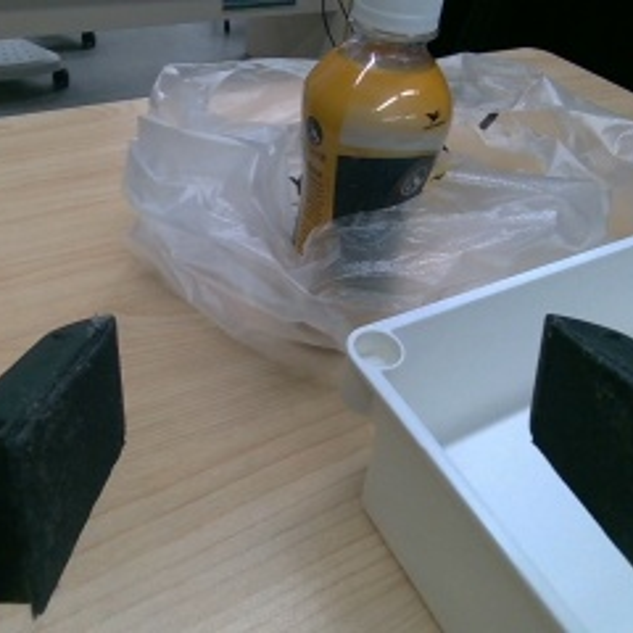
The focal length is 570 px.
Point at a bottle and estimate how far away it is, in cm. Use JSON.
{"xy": [375, 117], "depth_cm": 20.4}
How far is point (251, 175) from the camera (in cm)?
25.4
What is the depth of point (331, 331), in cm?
19.5
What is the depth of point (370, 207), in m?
0.226
